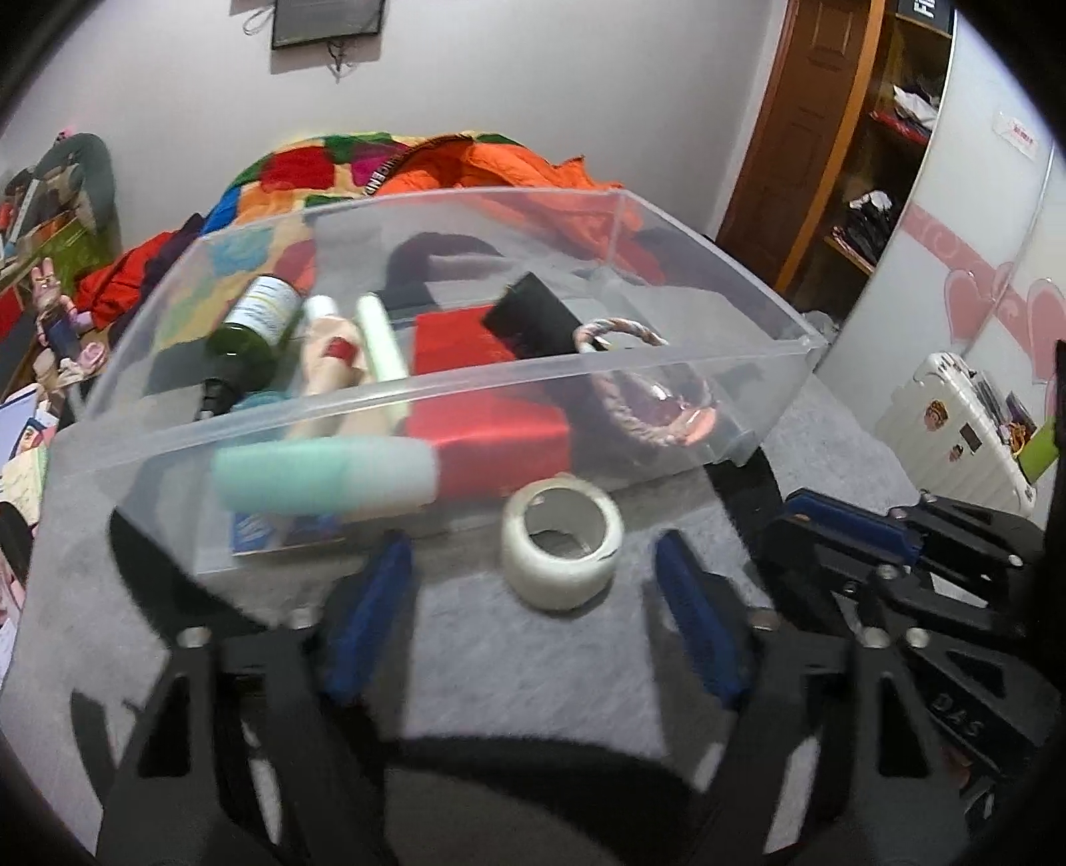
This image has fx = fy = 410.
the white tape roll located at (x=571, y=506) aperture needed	3.5 cm
